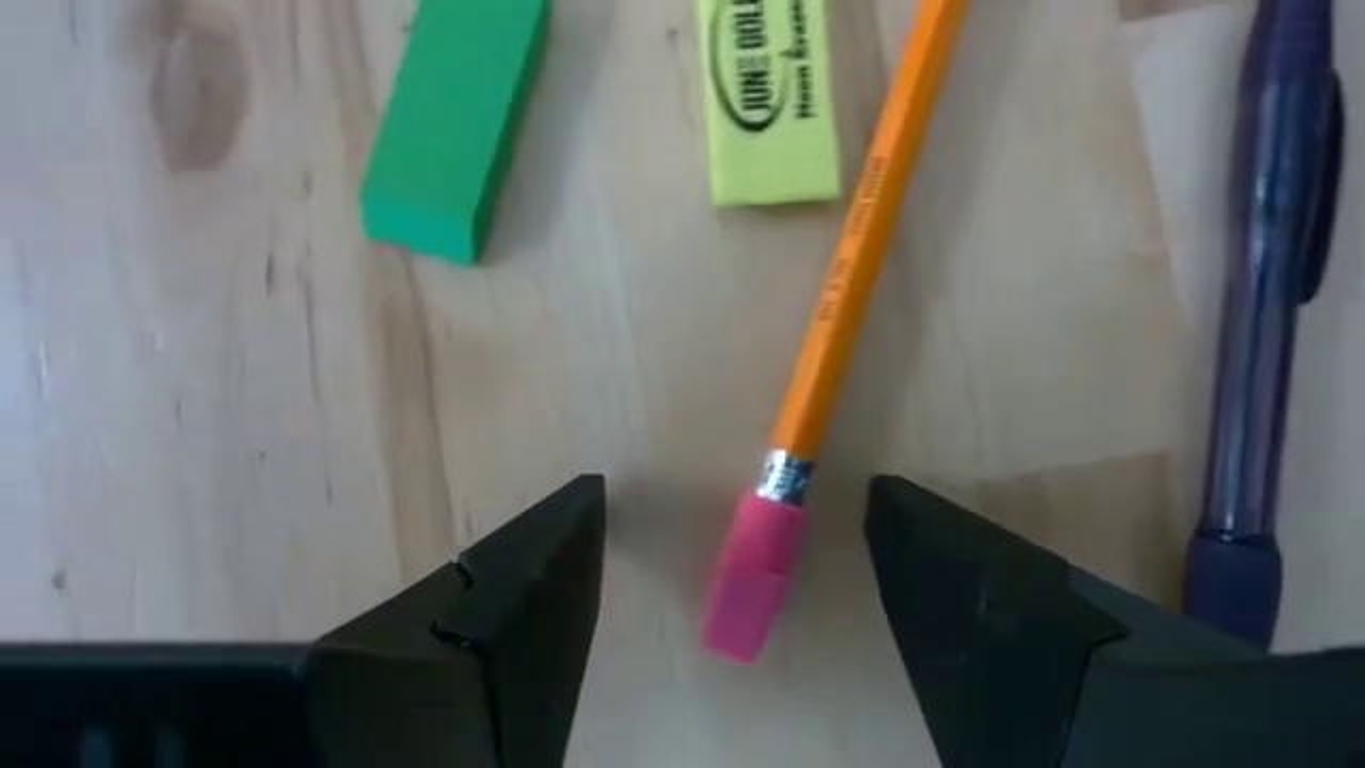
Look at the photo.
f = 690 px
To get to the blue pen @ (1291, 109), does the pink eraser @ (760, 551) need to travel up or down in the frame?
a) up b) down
a) up
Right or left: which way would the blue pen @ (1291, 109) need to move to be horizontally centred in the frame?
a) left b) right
a) left
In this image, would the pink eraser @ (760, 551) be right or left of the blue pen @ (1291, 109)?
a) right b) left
b) left
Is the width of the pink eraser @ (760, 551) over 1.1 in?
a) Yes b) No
b) No
